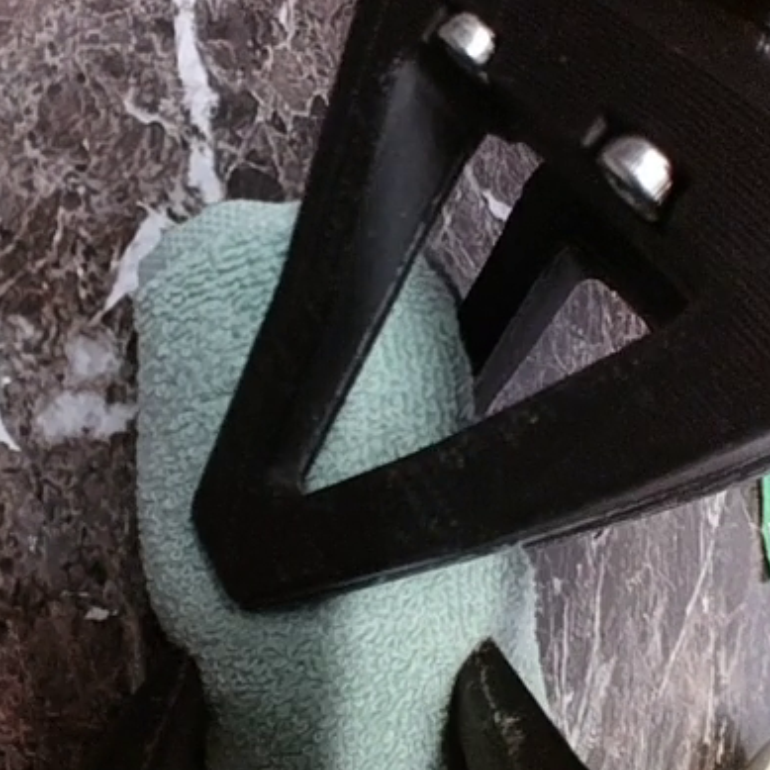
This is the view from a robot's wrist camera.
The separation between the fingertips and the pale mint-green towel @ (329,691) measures 0.022 metres.
